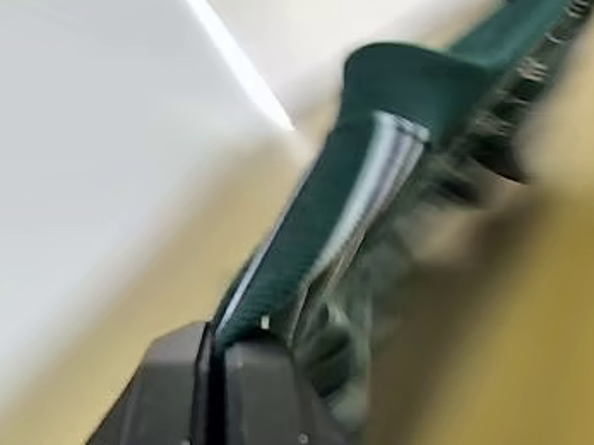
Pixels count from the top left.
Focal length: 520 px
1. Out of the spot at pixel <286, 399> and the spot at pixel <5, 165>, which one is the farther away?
spot at pixel <5, 165>
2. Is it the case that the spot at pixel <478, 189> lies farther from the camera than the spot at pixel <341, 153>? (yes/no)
Yes
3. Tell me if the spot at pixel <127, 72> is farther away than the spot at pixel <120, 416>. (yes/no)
Yes
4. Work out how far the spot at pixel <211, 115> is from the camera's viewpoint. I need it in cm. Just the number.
91.9
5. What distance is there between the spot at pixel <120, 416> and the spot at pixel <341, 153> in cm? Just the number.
7.2
